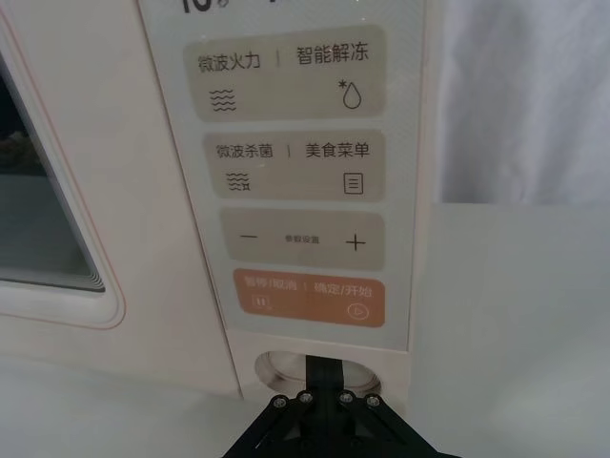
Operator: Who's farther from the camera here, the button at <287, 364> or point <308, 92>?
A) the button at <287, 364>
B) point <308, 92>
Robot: A
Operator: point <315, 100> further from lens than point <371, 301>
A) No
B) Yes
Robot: A
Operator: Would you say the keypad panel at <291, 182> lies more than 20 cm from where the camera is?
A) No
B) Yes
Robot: A
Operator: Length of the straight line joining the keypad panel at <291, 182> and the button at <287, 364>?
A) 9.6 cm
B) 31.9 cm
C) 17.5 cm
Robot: A
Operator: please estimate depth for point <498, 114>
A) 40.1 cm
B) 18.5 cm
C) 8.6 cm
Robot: A
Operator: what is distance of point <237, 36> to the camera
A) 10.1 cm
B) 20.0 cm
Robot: A
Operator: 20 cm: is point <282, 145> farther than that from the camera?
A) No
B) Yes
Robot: A
